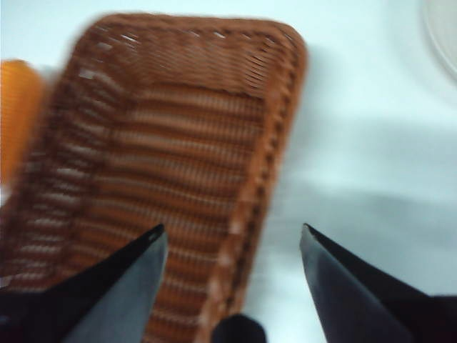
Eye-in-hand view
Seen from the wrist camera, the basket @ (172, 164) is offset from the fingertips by 5.4 centimetres left.
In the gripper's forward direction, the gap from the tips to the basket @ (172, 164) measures 15.7 centimetres.
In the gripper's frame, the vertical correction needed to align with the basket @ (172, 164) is 2.4 centimetres down.
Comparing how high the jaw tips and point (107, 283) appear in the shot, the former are higher.
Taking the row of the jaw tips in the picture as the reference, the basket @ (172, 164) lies above it.
